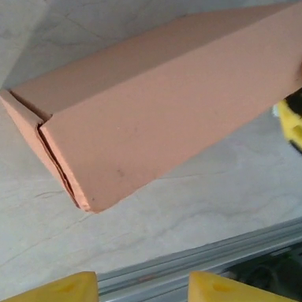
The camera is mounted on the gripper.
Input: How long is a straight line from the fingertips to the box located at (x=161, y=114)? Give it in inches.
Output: about 3 in
